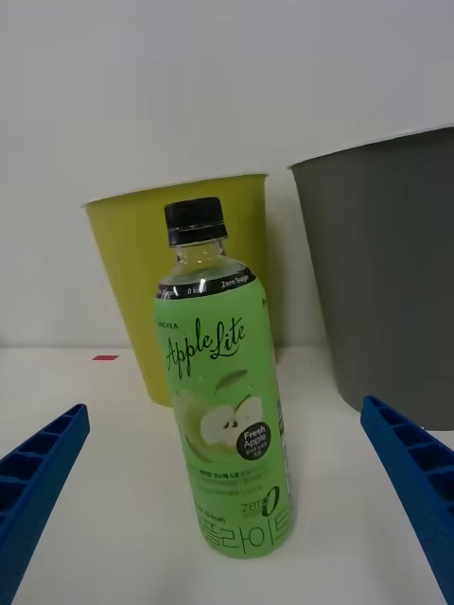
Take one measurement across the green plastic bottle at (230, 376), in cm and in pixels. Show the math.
True size ~ 5.9 cm
Edges: (168, 387), (275, 369)
Size in the image = sqrt((275 - 168)**2 + (387 - 369)**2) = 109 px
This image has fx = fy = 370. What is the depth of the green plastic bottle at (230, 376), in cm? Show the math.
Depth = focal length * true size / size in the image = 370 * 5.9 / 109 = 20.0 cm
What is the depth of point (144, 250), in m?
0.337
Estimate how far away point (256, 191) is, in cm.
36.4
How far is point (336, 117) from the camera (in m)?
0.411
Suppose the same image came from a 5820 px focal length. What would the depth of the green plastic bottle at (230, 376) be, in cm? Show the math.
Depth = focal length * true size / size in the image = 5820 * 5.9 / 109 = 315.0 cm
